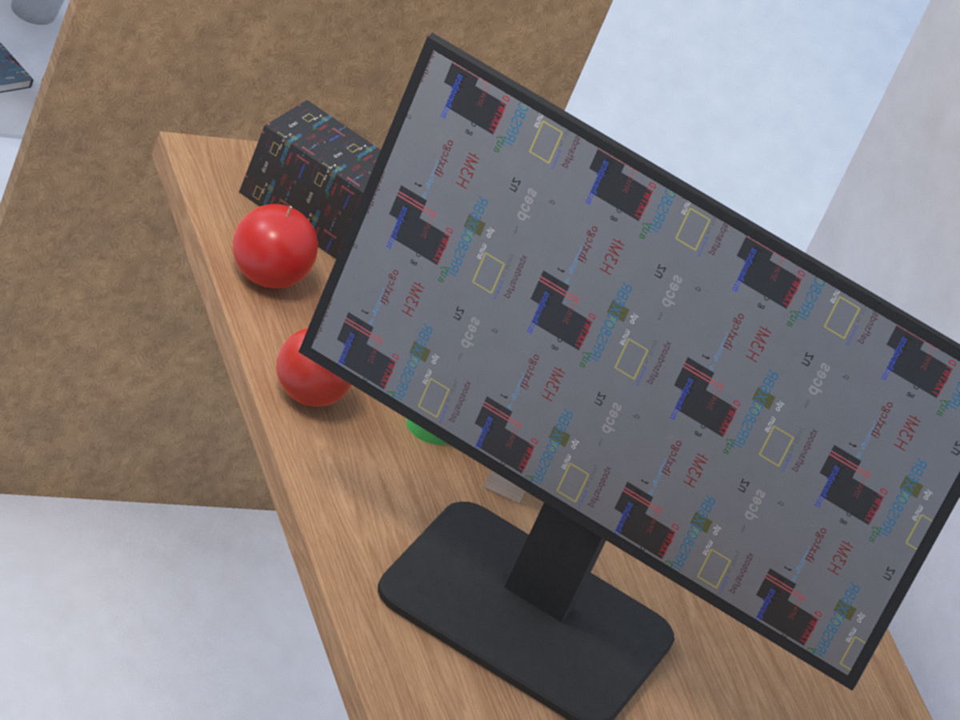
Operator: In the actual world, the box at (311, 170) is how far from point (298, 239)? In metres, please.
Robot: 0.10 m
Operator: Would point (372, 245) be more than 2 m from the camera in this shot?
Robot: yes
Operator: Need the farther of the monitor at (629, 398) and point (17, 343) from the camera.
Robot: point (17, 343)
Operator: Given point (303, 610) and point (446, 419), return the one farther from the camera.
Robot: point (303, 610)
Operator: How distant is the monitor at (629, 398) from point (783, 422)? In metres, please.
Robot: 0.13 m
